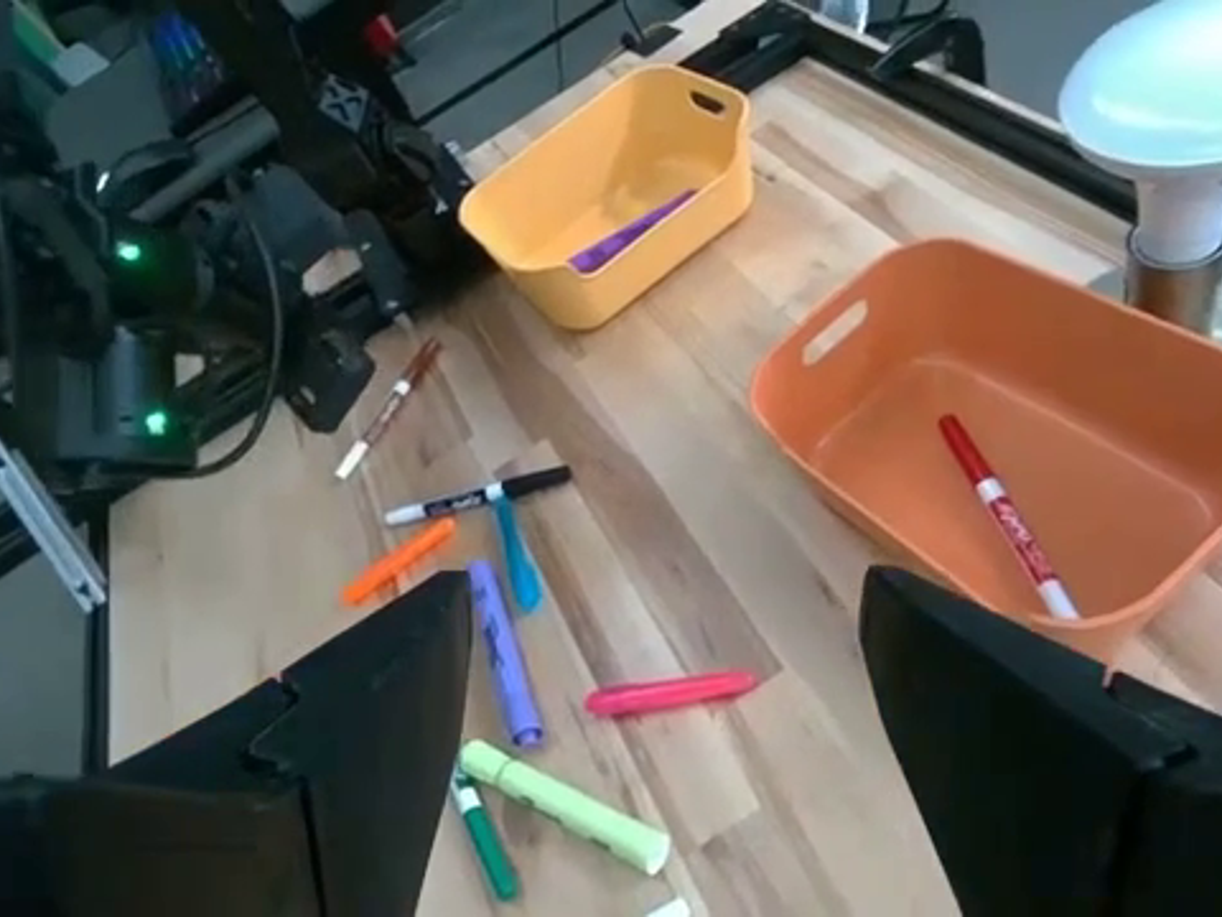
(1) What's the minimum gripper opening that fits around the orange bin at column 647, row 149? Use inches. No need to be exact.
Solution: 8 inches
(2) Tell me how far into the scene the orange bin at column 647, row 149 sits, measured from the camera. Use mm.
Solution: 676 millimetres
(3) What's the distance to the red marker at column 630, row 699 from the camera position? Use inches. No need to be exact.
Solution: 16 inches
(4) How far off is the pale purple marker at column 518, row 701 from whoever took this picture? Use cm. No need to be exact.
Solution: 44 centimetres
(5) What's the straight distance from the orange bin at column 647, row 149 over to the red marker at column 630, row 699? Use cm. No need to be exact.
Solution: 46 centimetres
